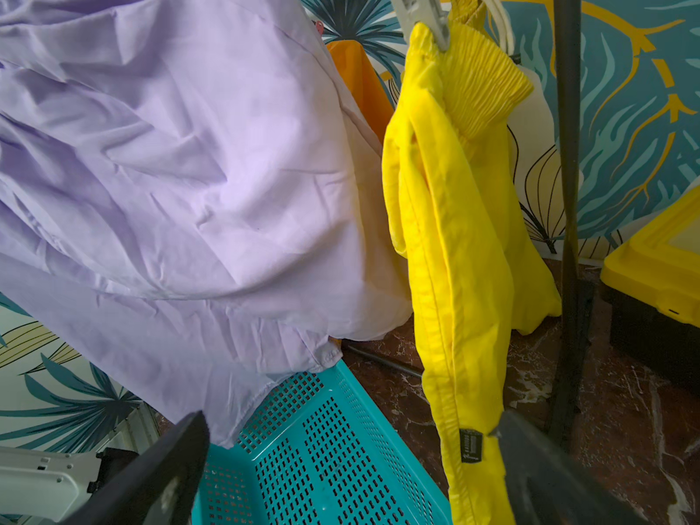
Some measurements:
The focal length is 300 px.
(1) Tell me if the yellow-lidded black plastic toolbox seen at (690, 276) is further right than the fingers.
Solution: yes
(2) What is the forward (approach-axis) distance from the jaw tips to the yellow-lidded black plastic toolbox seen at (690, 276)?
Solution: 0.194 metres
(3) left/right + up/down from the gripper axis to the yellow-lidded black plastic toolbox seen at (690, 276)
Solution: right 0.336 metres; down 0.057 metres
